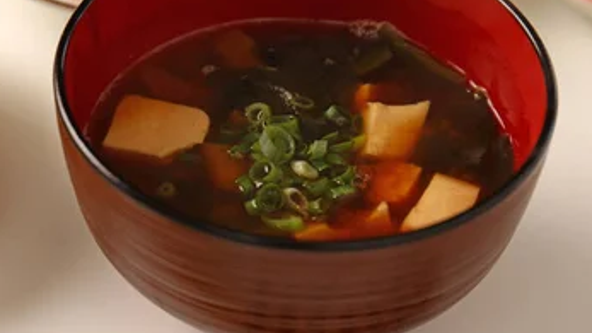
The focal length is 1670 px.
- closest between the bowl rim seen at 292,243 and the surface at 441,149: the bowl rim seen at 292,243
- distance from camera to the tofu cube seen at 156,128: 408 mm
- lens-to-surface at 575,140 distance: 469 mm
- the surface at 132,41 camera range: 423 mm
- the surface at 359,57 observed depth: 431 mm
